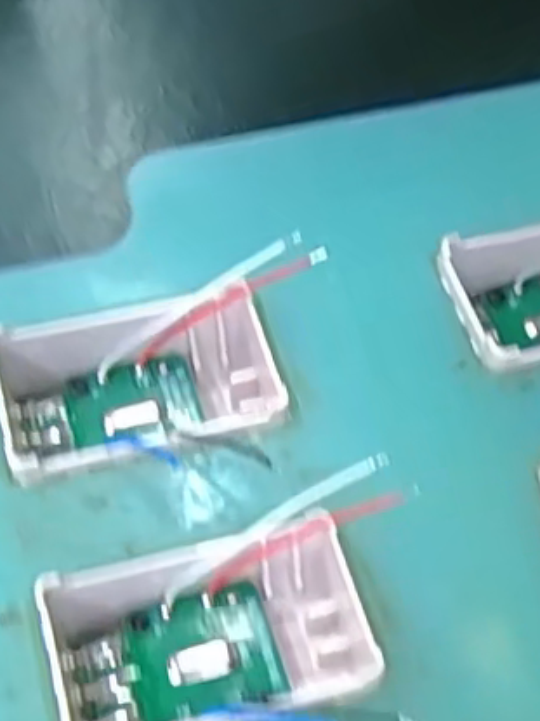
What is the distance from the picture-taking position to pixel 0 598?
0.097 m

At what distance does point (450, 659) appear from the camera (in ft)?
0.308

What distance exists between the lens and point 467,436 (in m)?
0.109

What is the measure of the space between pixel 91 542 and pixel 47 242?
223 mm

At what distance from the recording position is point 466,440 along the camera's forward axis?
109 mm

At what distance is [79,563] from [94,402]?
0.026m

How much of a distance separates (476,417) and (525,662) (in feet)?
0.096

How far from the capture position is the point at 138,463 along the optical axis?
10.8cm

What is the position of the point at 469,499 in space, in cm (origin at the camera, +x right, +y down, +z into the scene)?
(2.2, 1.5, 10.4)

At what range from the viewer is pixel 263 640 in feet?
0.336

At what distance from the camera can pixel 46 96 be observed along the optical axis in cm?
28.0

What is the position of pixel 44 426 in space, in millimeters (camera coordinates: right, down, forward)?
(-27, 8, 119)

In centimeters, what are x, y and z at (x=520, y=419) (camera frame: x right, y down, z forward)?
(2.9, 0.7, 11.1)

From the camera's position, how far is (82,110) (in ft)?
0.940

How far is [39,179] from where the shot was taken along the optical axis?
0.974 ft
